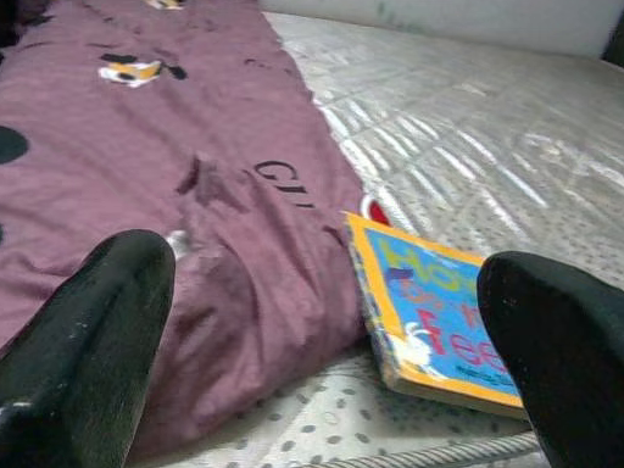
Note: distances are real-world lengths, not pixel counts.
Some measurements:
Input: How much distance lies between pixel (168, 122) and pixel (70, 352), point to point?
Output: Around 22.2 in.
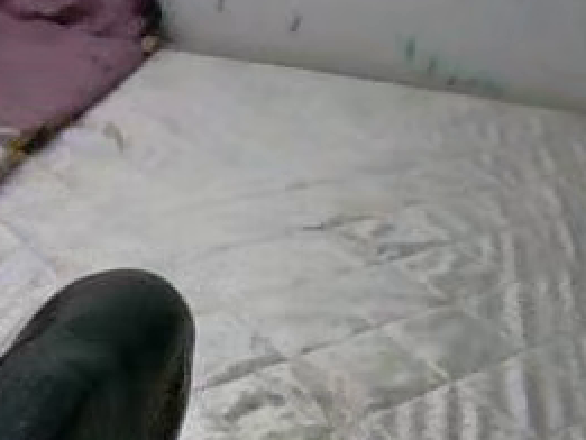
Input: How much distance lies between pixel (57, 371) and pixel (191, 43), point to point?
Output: Around 58.5 in.
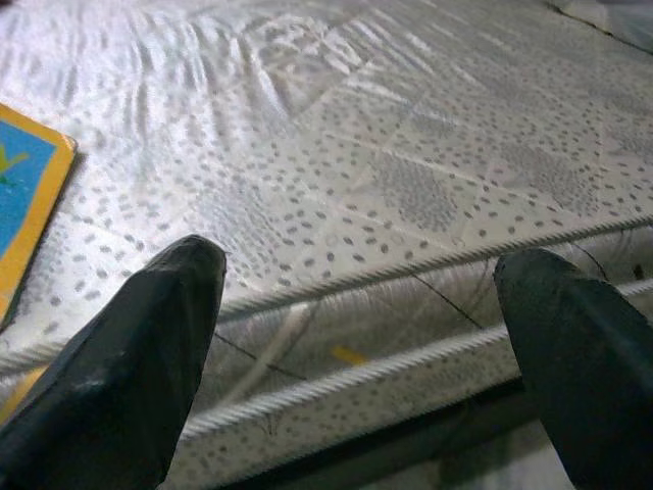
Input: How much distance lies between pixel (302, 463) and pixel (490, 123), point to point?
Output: Around 16.3 in.
